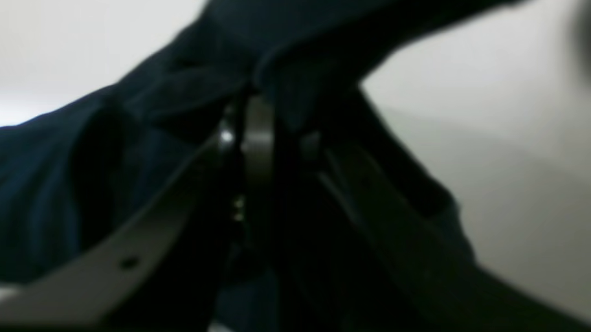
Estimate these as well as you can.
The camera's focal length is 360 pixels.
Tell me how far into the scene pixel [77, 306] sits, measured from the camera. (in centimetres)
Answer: 4.7 centimetres.
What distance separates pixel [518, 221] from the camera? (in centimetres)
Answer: 16.9 centimetres.
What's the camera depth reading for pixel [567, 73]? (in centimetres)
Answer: 16.3 centimetres.
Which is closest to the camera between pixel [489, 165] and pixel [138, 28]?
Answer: Pixel [489, 165].
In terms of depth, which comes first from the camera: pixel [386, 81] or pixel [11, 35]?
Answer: Pixel [386, 81].
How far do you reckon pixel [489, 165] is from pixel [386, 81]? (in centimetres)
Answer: 6.6 centimetres.
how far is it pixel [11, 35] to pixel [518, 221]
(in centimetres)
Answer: 47.4 centimetres.
